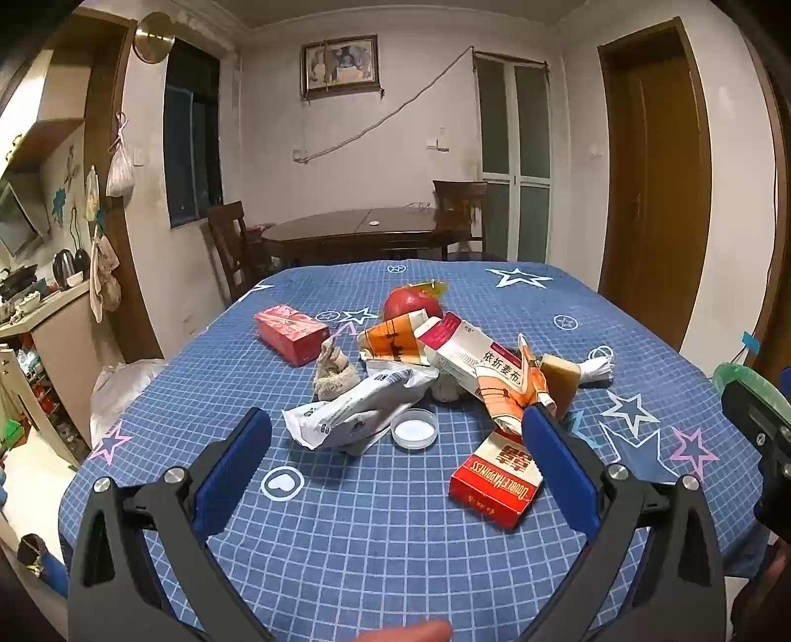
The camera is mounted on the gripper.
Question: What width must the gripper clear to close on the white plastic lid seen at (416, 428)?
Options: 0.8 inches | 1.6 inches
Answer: 1.6 inches

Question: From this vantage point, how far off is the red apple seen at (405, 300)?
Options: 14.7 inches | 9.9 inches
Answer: 14.7 inches

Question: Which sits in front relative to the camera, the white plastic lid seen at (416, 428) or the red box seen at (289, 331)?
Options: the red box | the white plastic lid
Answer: the white plastic lid

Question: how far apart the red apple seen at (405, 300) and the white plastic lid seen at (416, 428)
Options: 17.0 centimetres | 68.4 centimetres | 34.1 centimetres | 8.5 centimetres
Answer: 17.0 centimetres

